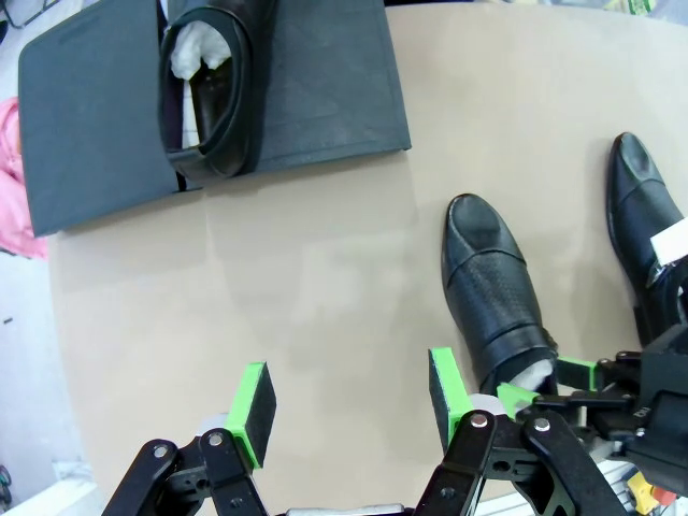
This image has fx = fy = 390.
- the black stand at (324, 97) range from camera: 330 millimeters
- point (89, 320) compared to point (62, 69), nearer: point (62, 69)
- point (604, 146) distance to camera: 387 millimeters
- point (577, 304) camera distance: 380 millimeters
